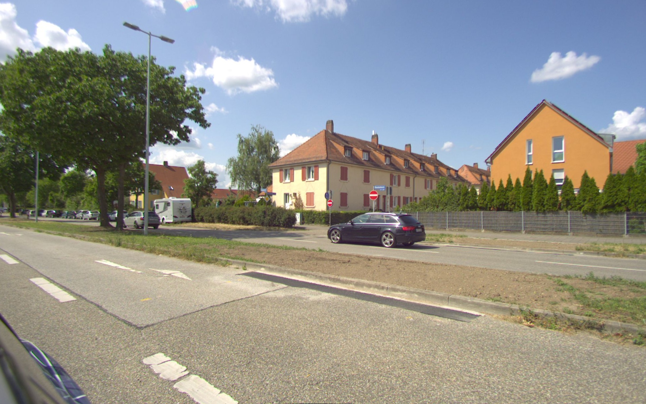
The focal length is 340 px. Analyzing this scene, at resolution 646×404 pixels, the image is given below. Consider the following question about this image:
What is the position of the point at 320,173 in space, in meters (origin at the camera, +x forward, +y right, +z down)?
(34.05, 0.26, -2.64)

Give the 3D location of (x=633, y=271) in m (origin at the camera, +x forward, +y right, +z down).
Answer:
(8.26, 7.76, 1.70)

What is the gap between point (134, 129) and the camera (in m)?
18.6

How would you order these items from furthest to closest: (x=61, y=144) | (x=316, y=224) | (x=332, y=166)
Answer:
(x=332, y=166) > (x=316, y=224) > (x=61, y=144)

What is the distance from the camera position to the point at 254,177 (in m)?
48.8

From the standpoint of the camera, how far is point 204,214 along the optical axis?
1381 inches

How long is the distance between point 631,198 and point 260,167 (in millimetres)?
40519

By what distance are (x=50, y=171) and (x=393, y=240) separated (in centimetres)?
5086

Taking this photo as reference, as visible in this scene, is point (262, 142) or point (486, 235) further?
point (262, 142)

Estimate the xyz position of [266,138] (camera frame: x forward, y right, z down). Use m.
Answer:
(49.84, -7.57, -8.94)

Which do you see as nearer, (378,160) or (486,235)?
(486,235)

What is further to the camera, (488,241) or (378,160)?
(378,160)

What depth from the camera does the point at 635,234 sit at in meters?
15.8

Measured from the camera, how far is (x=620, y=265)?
30.8ft

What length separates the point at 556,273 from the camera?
25.7 ft

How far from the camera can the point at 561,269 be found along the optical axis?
8334mm

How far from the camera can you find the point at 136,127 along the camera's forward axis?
18.5 m

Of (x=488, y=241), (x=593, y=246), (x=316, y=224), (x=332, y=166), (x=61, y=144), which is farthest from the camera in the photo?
(x=332, y=166)

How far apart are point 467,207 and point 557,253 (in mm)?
9018

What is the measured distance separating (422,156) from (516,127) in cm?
2562

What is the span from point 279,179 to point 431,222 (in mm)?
27640

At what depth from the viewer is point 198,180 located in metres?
37.6

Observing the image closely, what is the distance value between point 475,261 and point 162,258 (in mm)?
9269
